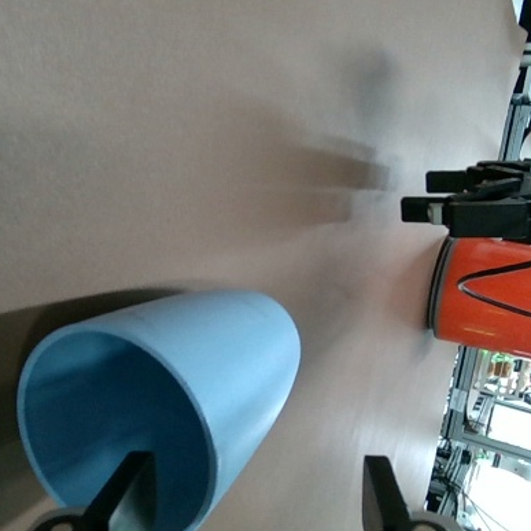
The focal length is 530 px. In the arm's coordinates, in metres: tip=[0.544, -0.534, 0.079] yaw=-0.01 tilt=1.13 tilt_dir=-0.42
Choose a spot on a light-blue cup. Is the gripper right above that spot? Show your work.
Light-blue cup: at (183, 379)
Where the gripper would land: (109, 437)
Error right in the picture ≈ -0.010 m (as if seen from straight overhead; perspective puts the point's pixel right of the landing spot)
Error up in the picture ≈ 0.047 m
Picture right, in the arm's axes = (cos(yaw), sin(yaw)) = (cos(-0.01), sin(-0.01)) = (1.000, -0.010)
Picture up, in the arm's axes = (-sin(yaw), cos(yaw)) = (0.010, 1.000)
Move = error right × picture right + error up × picture up = -0.010 × (1.000, -0.010) + 0.047 × (0.010, 1.000) = (-0.010, 0.047) m
New position = tip + move = (0.544, -0.534) + (-0.010, 0.047) = (0.534, -0.487) m
Distance to move = √((-0.010)² + 0.047²) = 0.048 m
Lined up (within 0.02 m)? 0.048 ≥ 0.02, so no
